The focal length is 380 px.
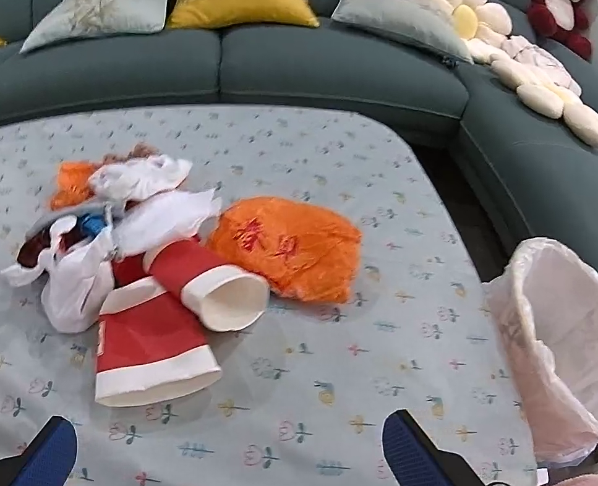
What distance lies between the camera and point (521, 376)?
1.027 feet

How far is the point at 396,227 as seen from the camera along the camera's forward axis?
419 millimetres

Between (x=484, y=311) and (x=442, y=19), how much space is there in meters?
1.091

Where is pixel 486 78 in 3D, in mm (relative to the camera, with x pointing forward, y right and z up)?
(1076, 641, 561)

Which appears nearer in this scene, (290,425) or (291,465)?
(291,465)

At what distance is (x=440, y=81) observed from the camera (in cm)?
99.0

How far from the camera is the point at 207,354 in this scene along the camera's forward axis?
248 mm

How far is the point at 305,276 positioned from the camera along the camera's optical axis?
0.328m

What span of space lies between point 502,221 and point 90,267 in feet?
3.098

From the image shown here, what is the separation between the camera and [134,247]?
0.279m

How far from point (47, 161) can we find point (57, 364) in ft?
1.012

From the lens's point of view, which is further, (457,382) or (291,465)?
(457,382)

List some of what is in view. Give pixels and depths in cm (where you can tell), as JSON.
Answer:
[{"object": "orange plastic bag", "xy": [287, 253], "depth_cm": 33.8}, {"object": "white bag", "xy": [559, 336]}, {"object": "pale floral cloth", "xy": [287, 460], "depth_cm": 23.5}, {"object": "teal corner sofa", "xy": [226, 70], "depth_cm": 87.4}]

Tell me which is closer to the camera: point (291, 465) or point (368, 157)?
point (291, 465)

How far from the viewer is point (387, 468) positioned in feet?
0.792

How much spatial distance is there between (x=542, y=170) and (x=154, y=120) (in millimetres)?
820

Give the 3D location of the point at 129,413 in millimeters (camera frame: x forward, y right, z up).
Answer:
(234, -120, -122)

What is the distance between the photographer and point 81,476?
0.632 ft
